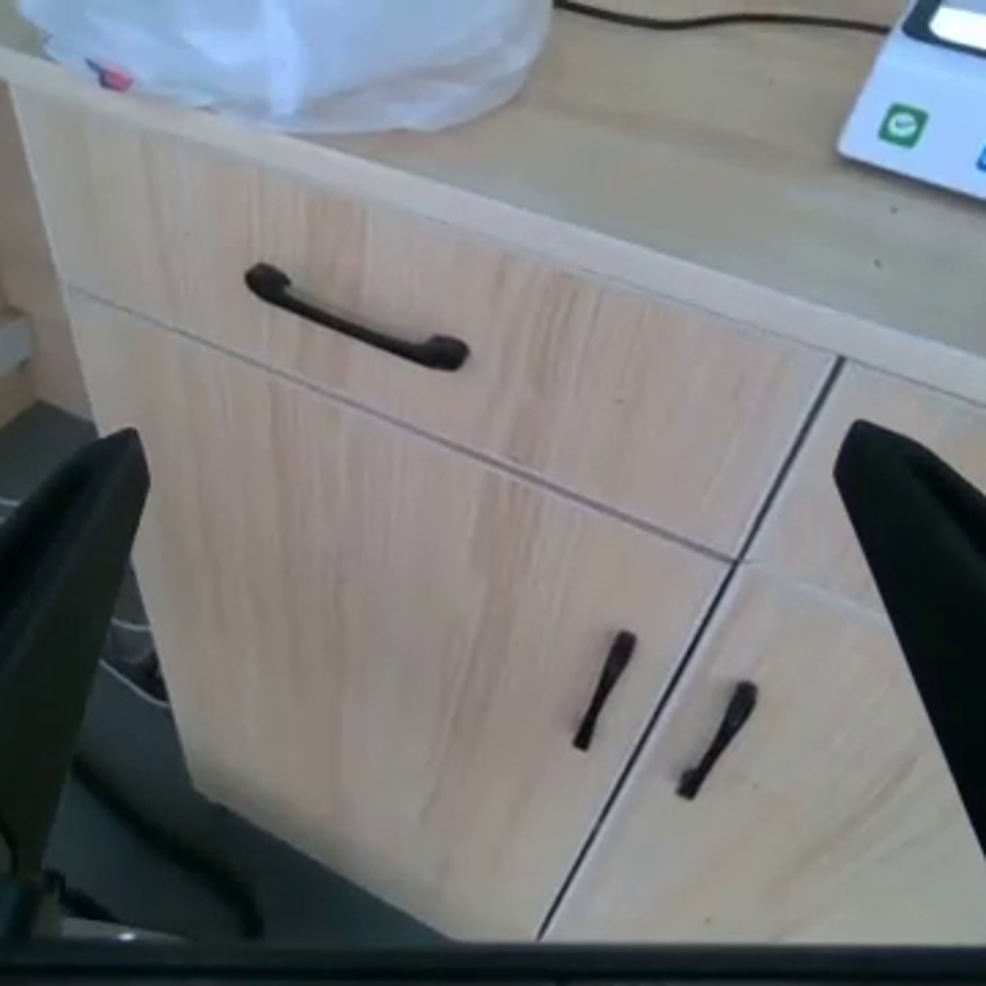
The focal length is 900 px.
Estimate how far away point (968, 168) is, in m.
0.416
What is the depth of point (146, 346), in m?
0.567
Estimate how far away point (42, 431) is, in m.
1.554
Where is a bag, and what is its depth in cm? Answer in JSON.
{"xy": [316, 67], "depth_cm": 35.2}
